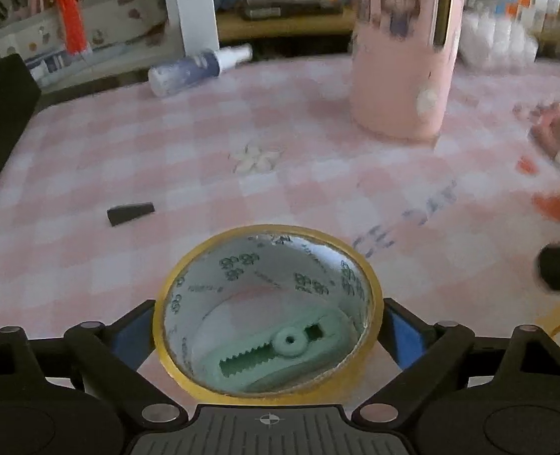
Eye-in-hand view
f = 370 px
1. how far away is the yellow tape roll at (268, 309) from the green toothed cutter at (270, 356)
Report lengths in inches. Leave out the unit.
1.2
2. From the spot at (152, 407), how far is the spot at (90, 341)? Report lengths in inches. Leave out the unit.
1.3
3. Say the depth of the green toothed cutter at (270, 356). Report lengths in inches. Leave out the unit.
6.1
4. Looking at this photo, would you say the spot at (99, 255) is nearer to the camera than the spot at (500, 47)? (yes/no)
Yes
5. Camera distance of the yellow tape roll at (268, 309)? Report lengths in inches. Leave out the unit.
7.1
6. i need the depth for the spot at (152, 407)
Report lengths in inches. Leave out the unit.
2.4
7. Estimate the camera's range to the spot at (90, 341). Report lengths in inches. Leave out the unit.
3.3
